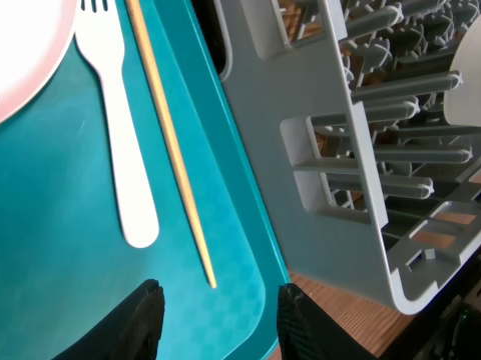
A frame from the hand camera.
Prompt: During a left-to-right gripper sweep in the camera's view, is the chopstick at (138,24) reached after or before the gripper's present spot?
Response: Before.

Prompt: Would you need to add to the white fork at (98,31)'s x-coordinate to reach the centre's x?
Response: Yes.

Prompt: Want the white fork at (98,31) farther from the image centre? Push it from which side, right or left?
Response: Right.

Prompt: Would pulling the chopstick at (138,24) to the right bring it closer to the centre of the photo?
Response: Yes.

